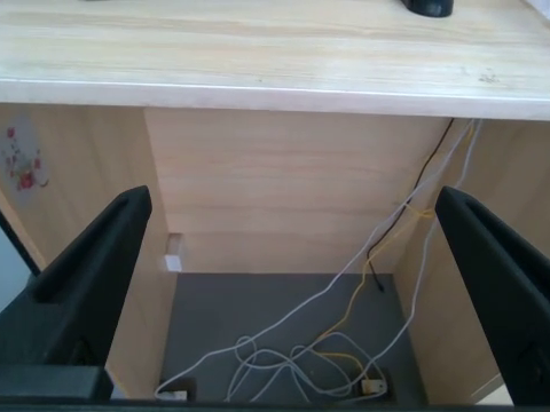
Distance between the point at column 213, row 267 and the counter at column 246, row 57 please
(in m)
around 1.004 m
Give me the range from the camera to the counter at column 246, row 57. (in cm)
around 32.2 cm
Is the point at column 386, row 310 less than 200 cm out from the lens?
yep
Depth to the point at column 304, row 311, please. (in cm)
around 119.0 cm
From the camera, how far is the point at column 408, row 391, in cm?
around 107.2 cm
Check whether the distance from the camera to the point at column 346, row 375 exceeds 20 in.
yep
